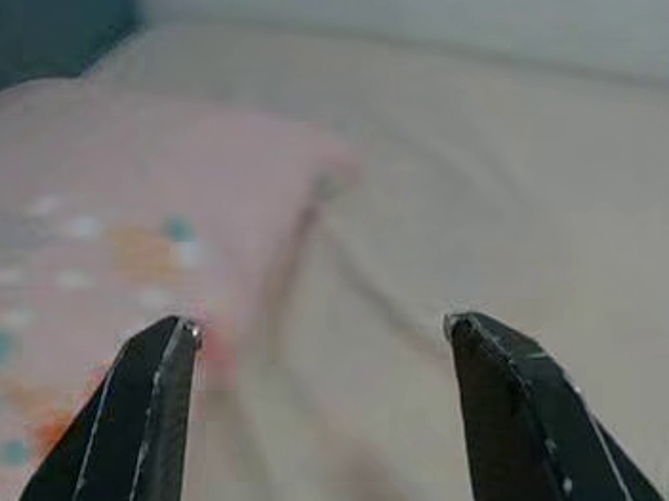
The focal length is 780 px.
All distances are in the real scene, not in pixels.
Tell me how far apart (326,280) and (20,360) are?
315 millimetres

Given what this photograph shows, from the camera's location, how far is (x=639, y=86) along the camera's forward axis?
3.343 ft

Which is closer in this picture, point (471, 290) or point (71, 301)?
point (71, 301)

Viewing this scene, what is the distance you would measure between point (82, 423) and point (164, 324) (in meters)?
0.02

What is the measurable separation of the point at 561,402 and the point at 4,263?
1.611 ft

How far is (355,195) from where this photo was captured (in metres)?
0.81

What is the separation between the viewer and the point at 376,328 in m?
0.67

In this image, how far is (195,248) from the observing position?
0.59m

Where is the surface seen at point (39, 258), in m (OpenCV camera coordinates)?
(-0.203, 0.005, 0.523)

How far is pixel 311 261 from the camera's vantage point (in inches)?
28.72

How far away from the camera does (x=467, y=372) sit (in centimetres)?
10.8

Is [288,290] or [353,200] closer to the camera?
[288,290]

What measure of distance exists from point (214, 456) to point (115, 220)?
0.615ft

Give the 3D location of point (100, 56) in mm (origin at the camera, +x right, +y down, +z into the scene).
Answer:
(-313, -259, 1009)

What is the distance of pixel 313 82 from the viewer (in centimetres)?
96.9

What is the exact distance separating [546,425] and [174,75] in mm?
942

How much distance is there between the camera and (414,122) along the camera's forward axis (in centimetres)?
91.1

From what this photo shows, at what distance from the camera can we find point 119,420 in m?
0.08

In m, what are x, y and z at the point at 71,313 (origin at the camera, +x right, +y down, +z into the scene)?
(-0.170, 0.040, 0.495)

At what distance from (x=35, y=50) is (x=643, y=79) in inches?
29.78

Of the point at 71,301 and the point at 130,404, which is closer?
the point at 130,404

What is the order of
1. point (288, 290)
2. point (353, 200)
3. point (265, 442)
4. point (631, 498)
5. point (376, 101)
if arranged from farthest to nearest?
point (376, 101) > point (353, 200) > point (288, 290) > point (265, 442) > point (631, 498)

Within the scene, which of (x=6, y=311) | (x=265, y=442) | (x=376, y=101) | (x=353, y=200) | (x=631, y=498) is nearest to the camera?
(x=631, y=498)
